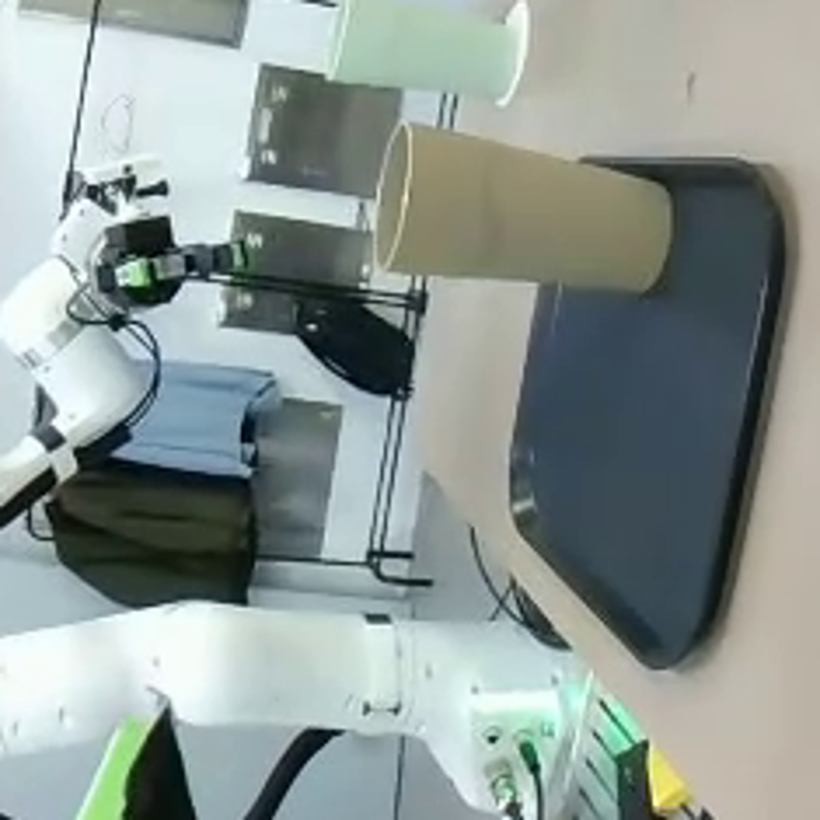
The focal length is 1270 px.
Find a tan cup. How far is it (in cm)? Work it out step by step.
Pixel: (472, 204)
Endpoints: (377, 193), (667, 242)
Size in the image = √((667 − 377)² + (242 − 193)²) = 294 px
Actual size ≈ 16.9 cm
Distance = focal length × actual size ÷ size in the image = 1270 × 16.9 ÷ 294 = 73.0 cm
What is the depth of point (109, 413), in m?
1.277
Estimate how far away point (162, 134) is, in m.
4.207
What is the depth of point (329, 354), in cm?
434.8
